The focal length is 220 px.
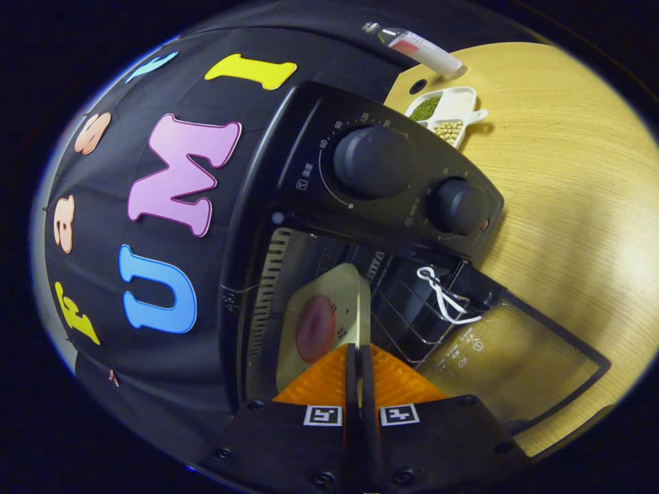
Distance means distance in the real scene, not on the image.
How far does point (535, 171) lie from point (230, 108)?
2.368 ft

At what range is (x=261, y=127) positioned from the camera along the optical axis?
1.759 feet

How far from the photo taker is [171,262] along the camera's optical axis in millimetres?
563

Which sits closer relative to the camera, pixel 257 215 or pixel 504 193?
pixel 257 215

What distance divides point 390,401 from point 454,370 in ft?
0.487

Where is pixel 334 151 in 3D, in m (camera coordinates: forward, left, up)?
(0.091, -0.001, 0.048)

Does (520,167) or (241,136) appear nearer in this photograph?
(520,167)

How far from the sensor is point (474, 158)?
7.98 inches

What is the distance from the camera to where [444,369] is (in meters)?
0.176

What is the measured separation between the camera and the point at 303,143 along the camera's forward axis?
0.085 metres

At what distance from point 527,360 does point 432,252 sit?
0.450 feet

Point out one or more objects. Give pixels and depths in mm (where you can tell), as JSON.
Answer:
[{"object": "pale plate", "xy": [329, 291]}, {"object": "black toaster oven", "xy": [391, 206], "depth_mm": 111}, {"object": "wooden table", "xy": [583, 192]}, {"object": "wire rack", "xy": [412, 319]}]

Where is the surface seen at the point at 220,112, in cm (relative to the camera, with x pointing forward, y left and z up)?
(48.5, 33.9, 45.4)

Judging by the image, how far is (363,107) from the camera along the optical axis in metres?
0.086

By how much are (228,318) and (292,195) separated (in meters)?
0.078

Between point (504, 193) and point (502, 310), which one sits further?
point (504, 193)

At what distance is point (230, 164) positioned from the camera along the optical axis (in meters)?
0.545

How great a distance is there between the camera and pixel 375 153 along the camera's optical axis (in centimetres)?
8.9
